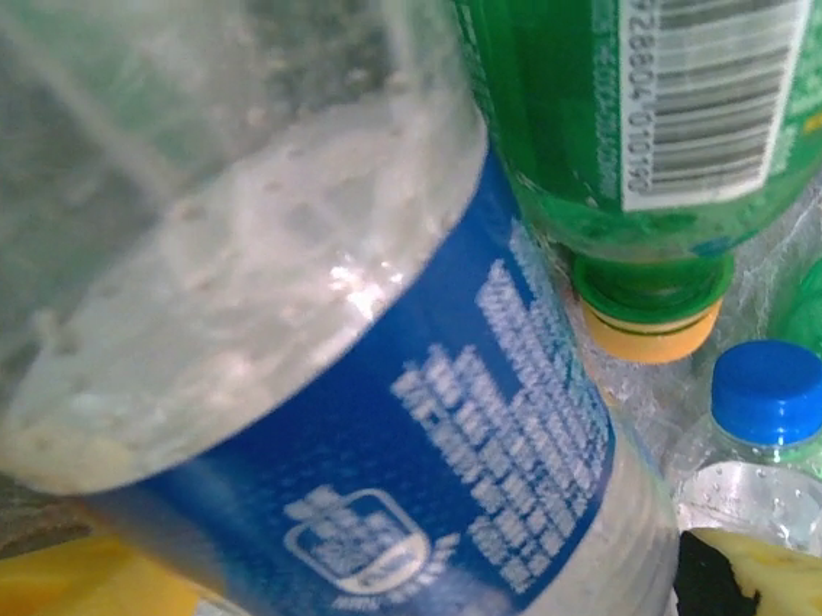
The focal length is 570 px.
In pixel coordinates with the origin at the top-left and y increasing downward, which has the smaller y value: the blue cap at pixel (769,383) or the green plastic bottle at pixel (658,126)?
the green plastic bottle
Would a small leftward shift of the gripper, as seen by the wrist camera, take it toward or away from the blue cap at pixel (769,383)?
away from
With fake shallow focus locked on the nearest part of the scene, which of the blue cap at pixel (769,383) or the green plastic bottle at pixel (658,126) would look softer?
the blue cap
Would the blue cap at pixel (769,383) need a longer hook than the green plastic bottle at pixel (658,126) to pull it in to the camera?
yes
